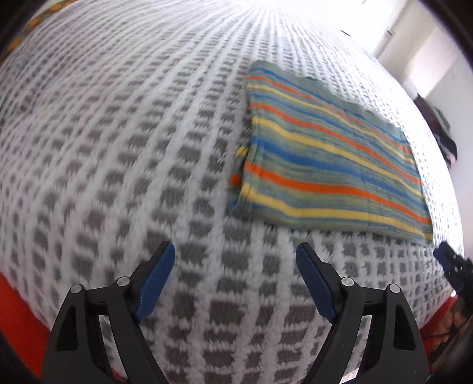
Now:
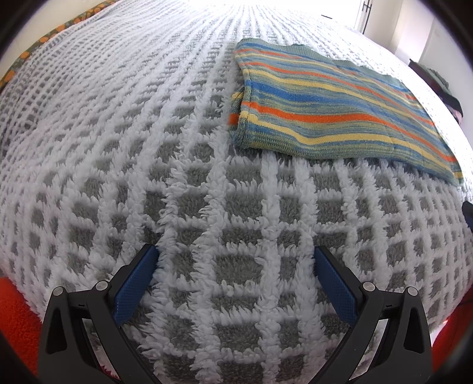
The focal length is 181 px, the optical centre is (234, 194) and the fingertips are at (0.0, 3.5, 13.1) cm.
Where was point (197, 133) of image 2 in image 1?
[200, 189]
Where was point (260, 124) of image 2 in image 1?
[257, 200]
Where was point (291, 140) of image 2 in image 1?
[279, 216]
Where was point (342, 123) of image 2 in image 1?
[329, 195]
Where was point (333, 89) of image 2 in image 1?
[333, 151]
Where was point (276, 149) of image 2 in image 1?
[266, 220]
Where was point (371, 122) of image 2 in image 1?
[355, 197]
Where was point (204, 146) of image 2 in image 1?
[206, 202]
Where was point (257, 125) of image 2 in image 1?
[254, 203]
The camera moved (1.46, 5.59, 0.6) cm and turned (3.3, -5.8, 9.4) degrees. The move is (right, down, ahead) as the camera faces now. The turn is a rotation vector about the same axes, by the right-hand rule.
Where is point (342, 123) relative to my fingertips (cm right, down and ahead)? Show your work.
In image 1: (329, 195)
Lens distortion: too large to triangulate
Depth by eye ≈ 14.2 cm
Right of the camera ≈ 10.3 cm
Down from the camera ≈ -6.8 cm
From the fingertips = (right, down, depth) - fingertips = (10.3, -6.8, 14.2) - (0.0, 3.5, 13.1) = (10.3, -10.3, 1.1) cm
Would the fingertips close on that exact spot? no
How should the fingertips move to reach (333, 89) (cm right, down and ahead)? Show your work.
In image 1: (333, 151)
Lens distortion: too large to triangulate
Depth by eye ≈ 16.2 cm
Right of the camera ≈ 11.5 cm
Down from the camera ≈ -12.2 cm
From the fingertips = (right, down, depth) - fingertips = (11.5, -12.2, 16.2) - (0.0, 3.5, 13.1) = (11.5, -15.7, 3.1) cm
Would the fingertips close on that exact spot? no
